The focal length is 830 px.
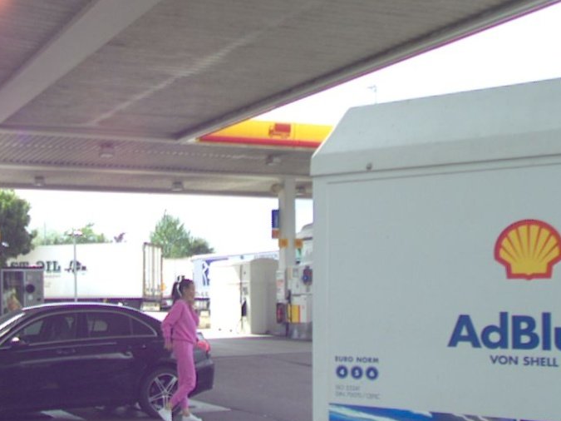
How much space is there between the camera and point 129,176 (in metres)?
25.6

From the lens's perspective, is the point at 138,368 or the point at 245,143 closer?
the point at 138,368

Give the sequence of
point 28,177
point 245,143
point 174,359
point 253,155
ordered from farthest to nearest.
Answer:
point 28,177 → point 253,155 → point 245,143 → point 174,359

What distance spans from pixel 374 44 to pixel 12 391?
23.5ft

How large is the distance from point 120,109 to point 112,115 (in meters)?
0.58

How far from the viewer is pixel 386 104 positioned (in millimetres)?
3771

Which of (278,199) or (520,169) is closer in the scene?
(520,169)

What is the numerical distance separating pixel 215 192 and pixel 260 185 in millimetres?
2433

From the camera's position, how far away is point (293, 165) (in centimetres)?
2480

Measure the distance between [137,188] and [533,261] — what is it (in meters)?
26.0

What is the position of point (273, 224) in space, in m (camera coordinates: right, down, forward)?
(-0.25, 0.44, 26.87)

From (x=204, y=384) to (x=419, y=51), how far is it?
759cm

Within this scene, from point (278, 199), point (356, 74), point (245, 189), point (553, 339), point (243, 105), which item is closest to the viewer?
point (553, 339)

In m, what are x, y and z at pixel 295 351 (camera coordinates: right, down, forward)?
(0.35, 3.42, 21.02)

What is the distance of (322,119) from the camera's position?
2187 cm

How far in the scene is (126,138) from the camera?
18810 mm

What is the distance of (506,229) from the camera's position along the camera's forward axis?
3.46 m

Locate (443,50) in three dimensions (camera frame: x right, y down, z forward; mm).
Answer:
(620, -610, 3578)

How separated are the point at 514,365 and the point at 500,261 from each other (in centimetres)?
39

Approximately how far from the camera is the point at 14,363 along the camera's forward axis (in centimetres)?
921

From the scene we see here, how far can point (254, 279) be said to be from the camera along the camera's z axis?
27.6 meters

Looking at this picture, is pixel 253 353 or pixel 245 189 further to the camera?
pixel 245 189

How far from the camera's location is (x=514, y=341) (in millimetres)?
3446
